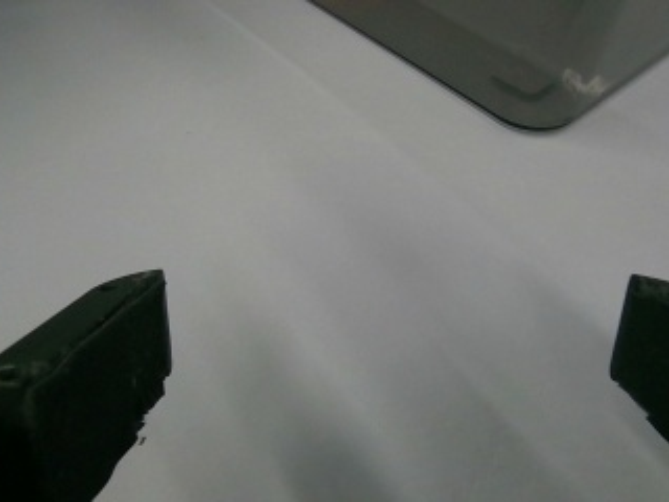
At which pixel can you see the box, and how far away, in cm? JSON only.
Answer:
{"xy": [529, 95], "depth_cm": 19.3}

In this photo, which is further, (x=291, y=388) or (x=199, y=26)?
(x=199, y=26)

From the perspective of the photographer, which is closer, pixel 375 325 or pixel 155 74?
pixel 375 325

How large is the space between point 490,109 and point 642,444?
13.3 cm

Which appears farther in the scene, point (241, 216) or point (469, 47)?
point (469, 47)

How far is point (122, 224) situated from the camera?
6.71 inches

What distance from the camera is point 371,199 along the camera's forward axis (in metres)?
0.168

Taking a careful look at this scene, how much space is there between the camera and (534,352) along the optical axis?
13.1 centimetres

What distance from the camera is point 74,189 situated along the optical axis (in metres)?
0.183

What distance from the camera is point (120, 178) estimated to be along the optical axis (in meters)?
0.184

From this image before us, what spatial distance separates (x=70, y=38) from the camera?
0.248 m

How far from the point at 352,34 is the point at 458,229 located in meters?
0.130

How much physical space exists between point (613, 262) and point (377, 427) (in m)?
0.094

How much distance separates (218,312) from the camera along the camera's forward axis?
0.481 ft

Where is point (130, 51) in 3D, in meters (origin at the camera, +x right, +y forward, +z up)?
(-0.105, 0.236, 0.104)

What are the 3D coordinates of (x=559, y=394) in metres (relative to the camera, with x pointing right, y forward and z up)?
(0.062, 0.124, -0.040)

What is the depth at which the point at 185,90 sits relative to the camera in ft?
0.700

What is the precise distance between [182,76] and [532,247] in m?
0.177
